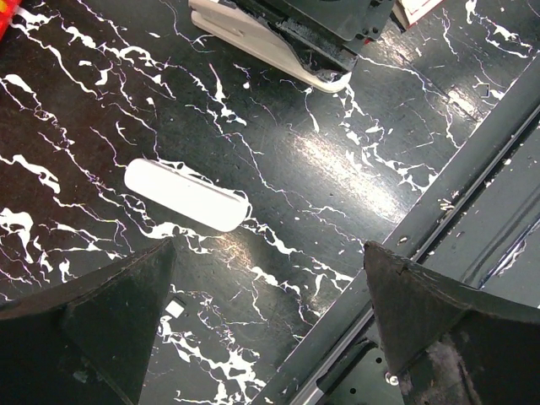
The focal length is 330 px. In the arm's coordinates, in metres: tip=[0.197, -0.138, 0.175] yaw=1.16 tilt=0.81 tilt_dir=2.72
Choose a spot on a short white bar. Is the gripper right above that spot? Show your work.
Short white bar: pixel (186, 197)
Where the gripper would land: (265, 216)
Error right in the image ≈ -0.065 m
Error up in the image ≈ 0.019 m
Image right, in the arm's axes = (cos(yaw), sin(yaw)) = (cos(1.16), sin(1.16)) = (0.399, 0.917)
Image up, in the arm's axes = (-sin(yaw), cos(yaw)) = (-0.917, 0.399)
Move = error right * image right + error up * image up = -0.065 * (0.399, 0.917) + 0.019 * (-0.917, 0.399) = (-0.043, -0.052) m
Goal = tip + move = (0.197, -0.138) + (-0.043, -0.052) = (0.154, -0.190) m
Distance to move = sqrt((-0.043)^2 + (-0.052)^2) = 0.067 m
Lined up (within 0.02 m)? 0.067 >= 0.02, so no
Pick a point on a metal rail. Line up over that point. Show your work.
Metal rail: pixel (439, 253)
Where the gripper would land: (265, 216)
Error right in the image ≈ 0.171 m
Error up in the image ≈ -0.035 m
Image right, in the arm's axes = (cos(yaw), sin(yaw)) = (cos(1.16), sin(1.16)) = (0.399, 0.917)
Image up, in the arm's axes = (-sin(yaw), cos(yaw)) = (-0.917, 0.399)
Move = error right * image right + error up * image up = 0.171 * (0.399, 0.917) + (-0.035) * (-0.917, 0.399) = (0.100, 0.143) m
Goal = tip + move = (0.197, -0.138) + (0.100, 0.143) = (0.297, 0.005) m
Distance to move = sqrt(0.100^2 + 0.143^2) = 0.174 m
Lined up to begin with (within 0.02 m)? 0.174 >= 0.02, so no
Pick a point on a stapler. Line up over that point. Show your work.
Stapler: pixel (253, 38)
Where the gripper would land: (265, 216)
Error right in the image ≈ -0.013 m
Error up in the image ≈ 0.149 m
Image right, in the arm's axes = (cos(yaw), sin(yaw)) = (cos(1.16), sin(1.16)) = (0.399, 0.917)
Image up, in the arm's axes = (-sin(yaw), cos(yaw)) = (-0.917, 0.399)
Move = error right * image right + error up * image up = -0.013 * (0.399, 0.917) + 0.149 * (-0.917, 0.399) = (-0.142, 0.048) m
Goal = tip + move = (0.197, -0.138) + (-0.142, 0.048) = (0.055, -0.090) m
Distance to move = sqrt((-0.142)^2 + 0.048^2) = 0.150 m
Lined up to begin with (within 0.02 m)? 0.150 >= 0.02, so no
